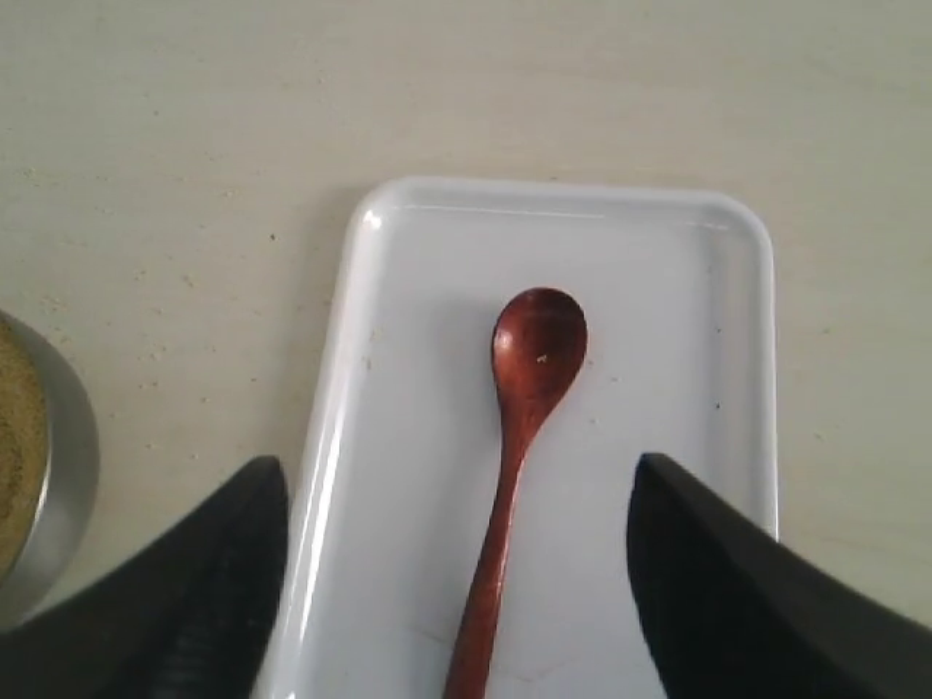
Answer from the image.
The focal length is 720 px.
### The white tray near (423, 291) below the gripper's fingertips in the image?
no

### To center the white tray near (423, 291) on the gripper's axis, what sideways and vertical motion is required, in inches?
left: 0.7 inches, down: 1.4 inches

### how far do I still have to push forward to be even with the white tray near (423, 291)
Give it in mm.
about 225 millimeters

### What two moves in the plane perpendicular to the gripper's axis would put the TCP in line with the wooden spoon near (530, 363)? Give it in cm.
right: 3.2 centimeters, down: 5.5 centimeters

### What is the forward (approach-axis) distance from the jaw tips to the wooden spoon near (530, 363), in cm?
about 18.6 centimeters

